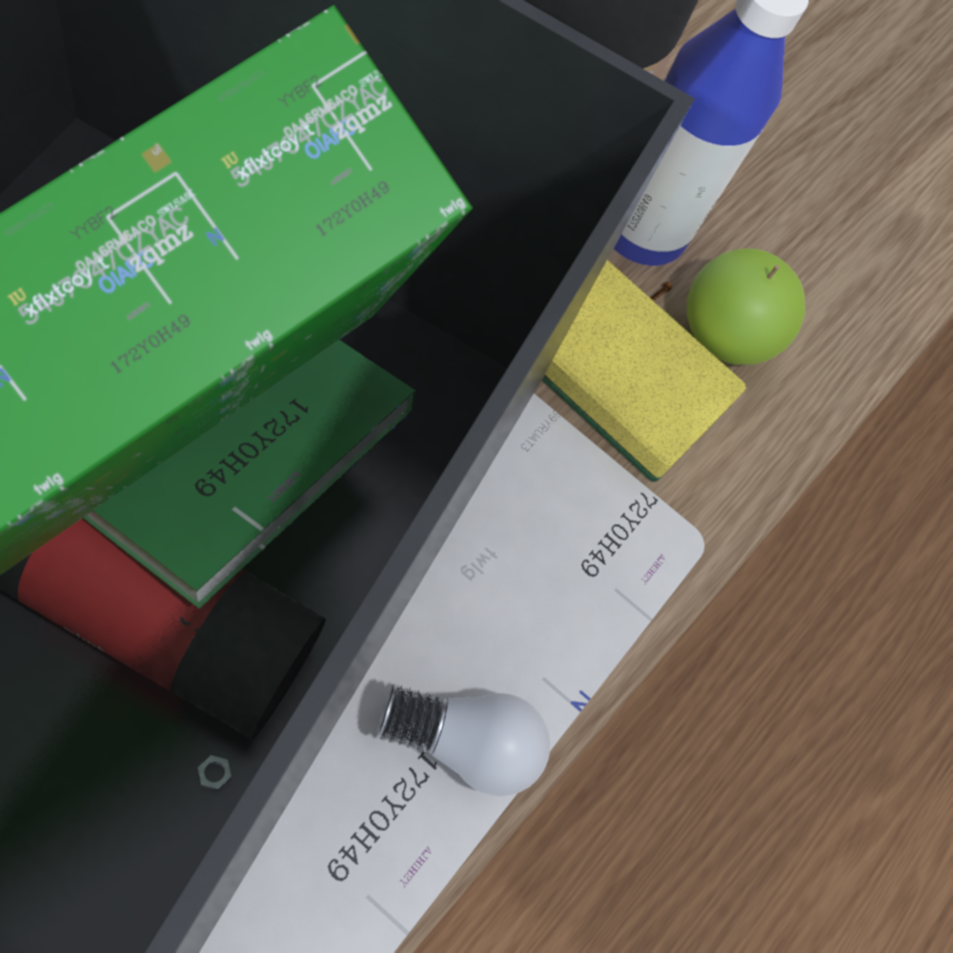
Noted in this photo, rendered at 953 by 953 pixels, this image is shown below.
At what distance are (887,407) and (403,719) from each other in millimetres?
1183

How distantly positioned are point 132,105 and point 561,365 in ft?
0.86

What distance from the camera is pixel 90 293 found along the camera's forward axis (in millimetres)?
266

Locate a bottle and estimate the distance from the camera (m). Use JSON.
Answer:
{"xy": [714, 125], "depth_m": 0.551}

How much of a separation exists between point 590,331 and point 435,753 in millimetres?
243

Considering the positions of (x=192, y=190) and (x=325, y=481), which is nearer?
(x=192, y=190)

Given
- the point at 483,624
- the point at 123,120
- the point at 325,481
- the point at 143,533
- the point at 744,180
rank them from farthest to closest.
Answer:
the point at 744,180 > the point at 123,120 > the point at 483,624 > the point at 325,481 > the point at 143,533

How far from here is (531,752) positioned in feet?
1.58

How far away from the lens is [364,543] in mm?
546

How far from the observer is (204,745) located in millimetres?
492

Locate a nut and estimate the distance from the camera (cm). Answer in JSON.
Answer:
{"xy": [209, 762], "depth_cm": 48.3}

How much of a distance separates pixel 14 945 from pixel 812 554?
1115 mm

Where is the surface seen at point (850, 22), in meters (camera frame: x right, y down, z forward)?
(0.264, -0.321, 0.783)

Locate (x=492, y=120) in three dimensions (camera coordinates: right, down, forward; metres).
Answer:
(0.007, -0.148, 0.461)

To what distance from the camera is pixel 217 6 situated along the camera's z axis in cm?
48.6

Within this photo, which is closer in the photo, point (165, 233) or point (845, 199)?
point (165, 233)

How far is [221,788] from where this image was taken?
0.49m

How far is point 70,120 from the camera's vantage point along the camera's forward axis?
605mm

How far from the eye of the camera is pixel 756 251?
609mm
